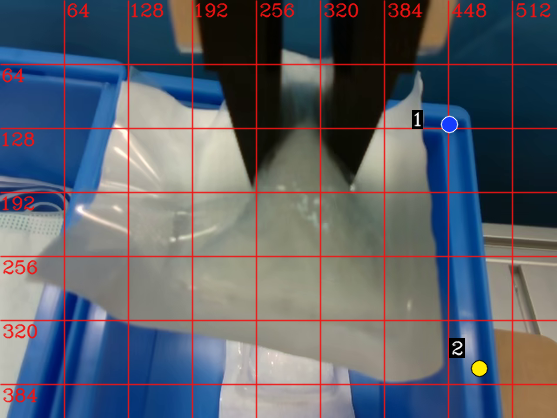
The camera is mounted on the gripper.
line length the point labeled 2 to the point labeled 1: 11 centimeters
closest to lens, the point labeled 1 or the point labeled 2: The point labeled 2
